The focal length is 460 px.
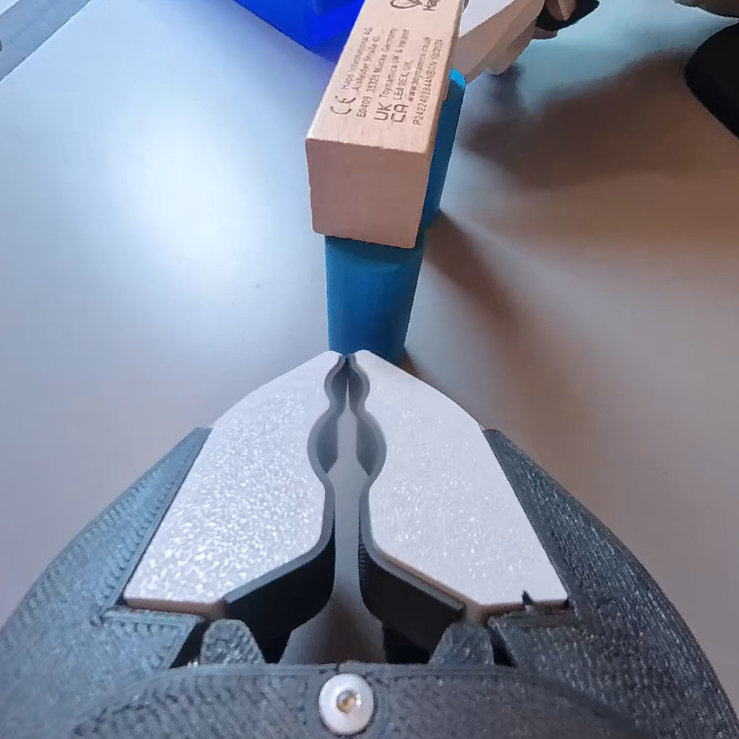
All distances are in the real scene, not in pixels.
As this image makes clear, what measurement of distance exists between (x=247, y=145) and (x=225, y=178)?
0.03m

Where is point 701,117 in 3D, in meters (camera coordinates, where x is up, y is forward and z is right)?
(0.141, 0.275, 0.185)

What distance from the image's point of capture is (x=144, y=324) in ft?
0.62

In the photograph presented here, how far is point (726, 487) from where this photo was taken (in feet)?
0.54

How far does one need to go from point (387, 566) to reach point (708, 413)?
168 mm

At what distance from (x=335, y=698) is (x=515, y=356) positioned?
0.518 ft

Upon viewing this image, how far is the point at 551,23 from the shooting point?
0.23 meters

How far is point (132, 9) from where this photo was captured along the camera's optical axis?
0.32 meters

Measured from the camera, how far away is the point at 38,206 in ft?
0.73

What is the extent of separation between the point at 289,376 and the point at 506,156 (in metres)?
0.20

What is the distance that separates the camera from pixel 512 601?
0.06 metres

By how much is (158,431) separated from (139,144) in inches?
6.74

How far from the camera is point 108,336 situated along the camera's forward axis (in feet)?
0.61

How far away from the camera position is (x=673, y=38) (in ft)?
1.05

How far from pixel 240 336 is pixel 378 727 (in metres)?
0.16

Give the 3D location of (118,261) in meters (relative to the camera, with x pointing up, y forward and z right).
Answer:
(0.049, 0.207, -0.114)

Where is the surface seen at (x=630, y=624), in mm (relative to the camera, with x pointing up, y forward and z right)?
(-34, 62, 34)

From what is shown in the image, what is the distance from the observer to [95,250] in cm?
20.9
